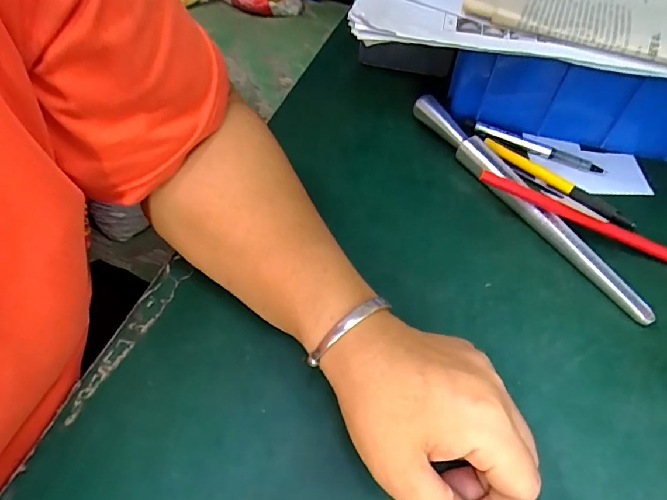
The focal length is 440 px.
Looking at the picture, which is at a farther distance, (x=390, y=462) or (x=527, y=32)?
(x=527, y=32)

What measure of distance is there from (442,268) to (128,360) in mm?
203

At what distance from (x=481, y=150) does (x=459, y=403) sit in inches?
8.82

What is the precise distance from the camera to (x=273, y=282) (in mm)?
237

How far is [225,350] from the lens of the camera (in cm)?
27.0

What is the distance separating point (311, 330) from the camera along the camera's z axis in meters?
0.222

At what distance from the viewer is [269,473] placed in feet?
0.752

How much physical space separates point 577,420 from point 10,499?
0.965ft

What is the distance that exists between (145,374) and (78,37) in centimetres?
17.6

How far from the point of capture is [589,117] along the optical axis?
0.351 metres

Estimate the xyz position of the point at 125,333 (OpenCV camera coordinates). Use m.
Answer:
(-0.124, 0.050, 0.275)

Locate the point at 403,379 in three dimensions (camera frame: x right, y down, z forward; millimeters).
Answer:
(32, 58, 197)

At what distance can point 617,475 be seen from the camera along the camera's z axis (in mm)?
228

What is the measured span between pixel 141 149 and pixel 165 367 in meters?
0.124

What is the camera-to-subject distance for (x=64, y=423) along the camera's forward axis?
0.801 feet

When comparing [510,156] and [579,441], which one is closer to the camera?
[579,441]

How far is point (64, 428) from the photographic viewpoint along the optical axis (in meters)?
0.243

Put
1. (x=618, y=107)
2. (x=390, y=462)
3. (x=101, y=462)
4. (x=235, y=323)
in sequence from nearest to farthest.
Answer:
1. (x=390, y=462)
2. (x=101, y=462)
3. (x=235, y=323)
4. (x=618, y=107)

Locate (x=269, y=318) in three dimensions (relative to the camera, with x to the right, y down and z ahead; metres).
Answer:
(-0.036, 0.038, 0.253)

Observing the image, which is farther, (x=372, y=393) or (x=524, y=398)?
(x=524, y=398)

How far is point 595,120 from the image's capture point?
1.147 feet

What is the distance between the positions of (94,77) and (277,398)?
0.584 ft

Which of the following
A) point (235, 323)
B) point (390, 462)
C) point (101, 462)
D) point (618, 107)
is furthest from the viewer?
point (618, 107)
